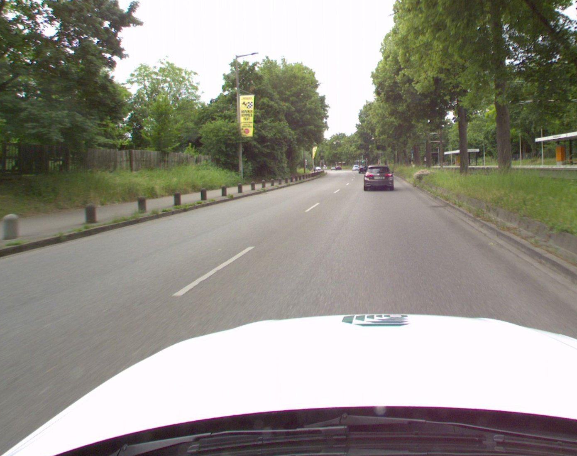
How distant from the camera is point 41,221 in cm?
1425

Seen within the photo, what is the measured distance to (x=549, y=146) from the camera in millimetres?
45958

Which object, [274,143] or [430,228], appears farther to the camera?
[274,143]

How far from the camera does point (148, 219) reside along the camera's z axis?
14.4 meters

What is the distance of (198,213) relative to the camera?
15.8 meters

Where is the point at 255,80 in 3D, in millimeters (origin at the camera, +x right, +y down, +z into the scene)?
(-3285, -14889, 40956)

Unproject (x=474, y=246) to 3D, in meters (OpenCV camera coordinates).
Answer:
(3.38, 0.37, 6.97)

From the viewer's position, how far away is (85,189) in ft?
60.1

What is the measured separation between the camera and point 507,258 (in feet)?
19.9

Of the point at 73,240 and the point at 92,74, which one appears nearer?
the point at 73,240

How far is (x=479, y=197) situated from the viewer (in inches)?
442

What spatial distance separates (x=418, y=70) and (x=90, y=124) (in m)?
12.4

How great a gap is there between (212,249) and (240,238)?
43.7 inches

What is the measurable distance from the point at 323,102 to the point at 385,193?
144ft

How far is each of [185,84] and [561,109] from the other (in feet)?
121

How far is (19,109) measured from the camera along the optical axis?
48.6 feet

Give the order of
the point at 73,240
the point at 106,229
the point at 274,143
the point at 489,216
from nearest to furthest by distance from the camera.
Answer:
the point at 489,216, the point at 73,240, the point at 106,229, the point at 274,143

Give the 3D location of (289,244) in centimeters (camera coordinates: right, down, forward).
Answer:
(9, 30, 821)

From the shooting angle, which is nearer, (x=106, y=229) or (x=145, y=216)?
(x=106, y=229)

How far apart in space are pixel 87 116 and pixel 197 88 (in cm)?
2479

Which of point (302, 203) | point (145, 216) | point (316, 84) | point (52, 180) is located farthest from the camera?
point (316, 84)

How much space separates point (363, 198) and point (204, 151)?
21.5 meters

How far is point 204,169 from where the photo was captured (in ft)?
102
